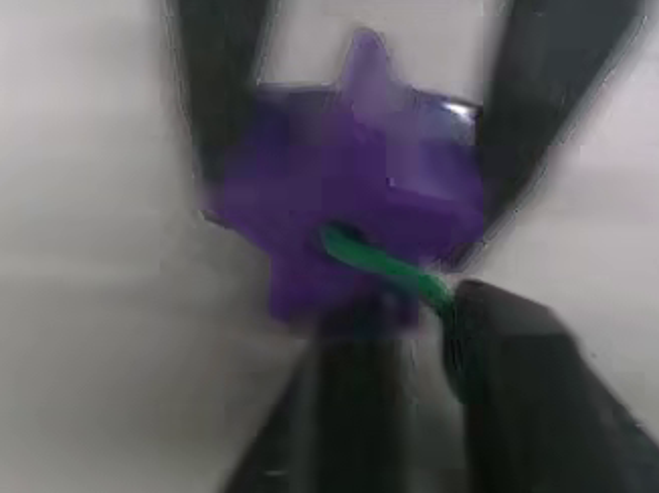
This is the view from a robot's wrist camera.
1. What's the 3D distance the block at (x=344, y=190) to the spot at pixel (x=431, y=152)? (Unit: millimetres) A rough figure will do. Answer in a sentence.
Between the block at (x=344, y=190) and the spot at pixel (x=431, y=152), the distance is 12 millimetres.
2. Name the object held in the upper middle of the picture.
A purple star-shaped piece
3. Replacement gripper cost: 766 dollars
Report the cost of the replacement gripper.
The replacement gripper costs 766 dollars.
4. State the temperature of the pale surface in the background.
Can't tell from the photo
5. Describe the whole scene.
A purple star-shaped piece is held between dark gripper fingers above a pale surface. A green cord-like strand runs from a hole in its middle towards more dark fingers at the bottom. The picture is quite blurry.
